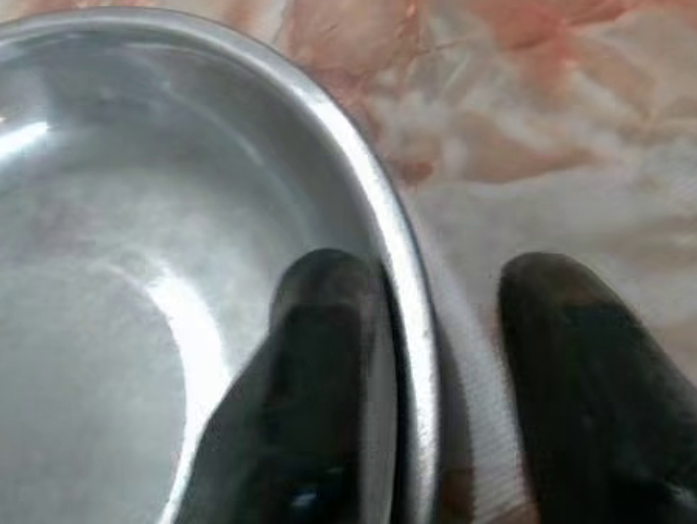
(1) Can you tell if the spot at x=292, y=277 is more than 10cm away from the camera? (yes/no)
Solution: No.
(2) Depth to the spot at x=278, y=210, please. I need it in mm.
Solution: 136
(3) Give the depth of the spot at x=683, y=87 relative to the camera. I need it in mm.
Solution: 131
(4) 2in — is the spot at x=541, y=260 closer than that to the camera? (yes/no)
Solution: No.
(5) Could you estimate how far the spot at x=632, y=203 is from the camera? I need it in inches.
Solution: 4.8
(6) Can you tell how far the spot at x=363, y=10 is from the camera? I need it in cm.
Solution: 17.1
